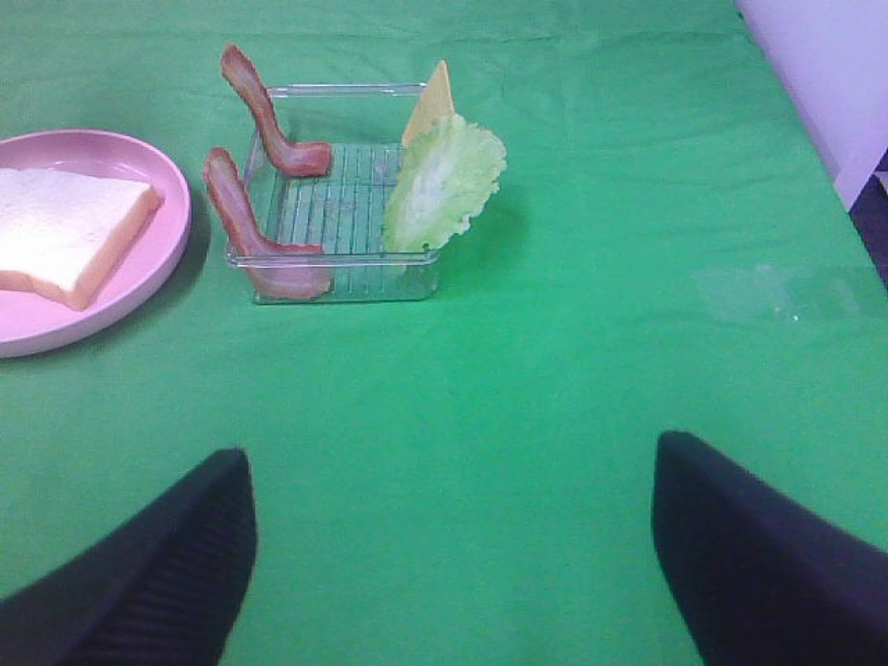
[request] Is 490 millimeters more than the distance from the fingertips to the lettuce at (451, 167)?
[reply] yes
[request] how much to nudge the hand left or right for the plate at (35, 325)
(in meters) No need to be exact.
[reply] left: 0.25
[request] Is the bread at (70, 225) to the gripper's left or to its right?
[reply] left
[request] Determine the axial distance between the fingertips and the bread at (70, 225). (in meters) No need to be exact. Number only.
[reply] 0.35
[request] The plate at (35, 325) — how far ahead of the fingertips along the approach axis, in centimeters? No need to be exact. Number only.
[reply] 30
